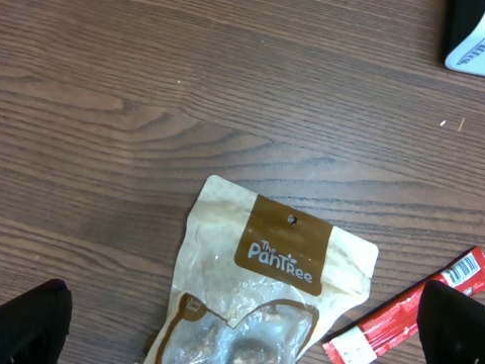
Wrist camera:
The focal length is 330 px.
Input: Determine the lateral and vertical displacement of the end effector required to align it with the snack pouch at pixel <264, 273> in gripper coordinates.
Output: right by 17 millimetres, down by 93 millimetres
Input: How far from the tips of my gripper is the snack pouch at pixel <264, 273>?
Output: approx. 151 millimetres
